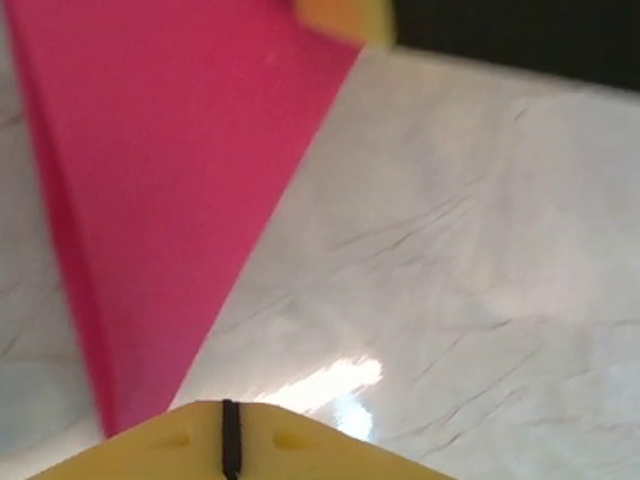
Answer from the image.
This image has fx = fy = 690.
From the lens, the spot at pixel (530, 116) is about sixteen centimetres away.
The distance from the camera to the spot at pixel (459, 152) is fifteen centimetres.
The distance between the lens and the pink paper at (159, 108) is twelve centimetres.
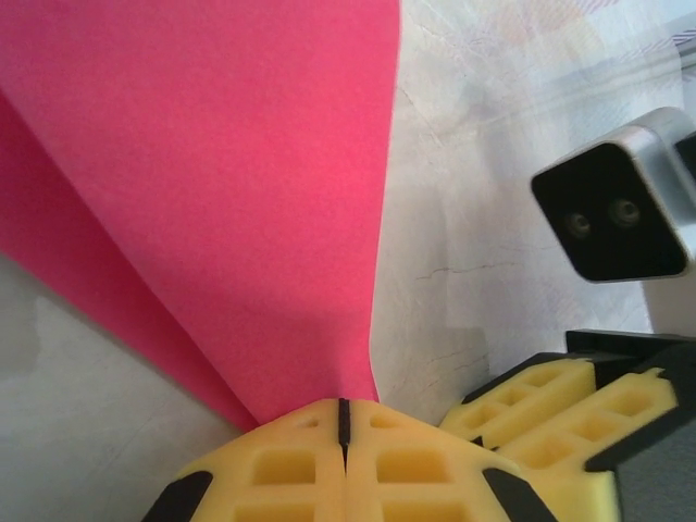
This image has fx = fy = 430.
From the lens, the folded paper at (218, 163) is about eight centimetres away.
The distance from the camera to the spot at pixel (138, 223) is seven centimetres.
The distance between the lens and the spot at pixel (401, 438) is seven centimetres.
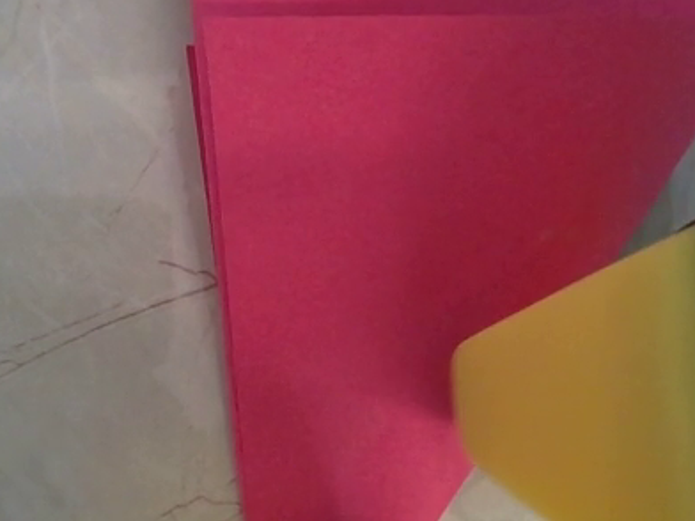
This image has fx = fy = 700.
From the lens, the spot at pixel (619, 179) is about eleven centimetres away.
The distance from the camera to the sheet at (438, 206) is nine centimetres.
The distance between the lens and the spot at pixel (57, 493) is eight centimetres.
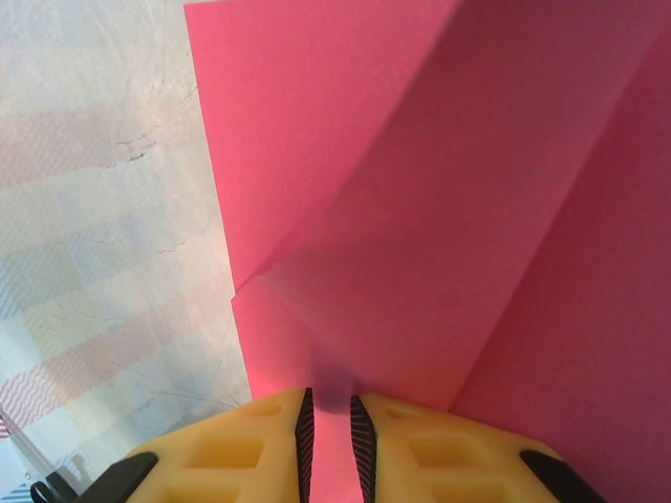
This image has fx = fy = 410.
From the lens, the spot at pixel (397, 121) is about six centimetres away.
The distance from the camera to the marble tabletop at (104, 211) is thirteen centimetres.
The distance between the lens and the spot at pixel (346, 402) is nine centimetres.
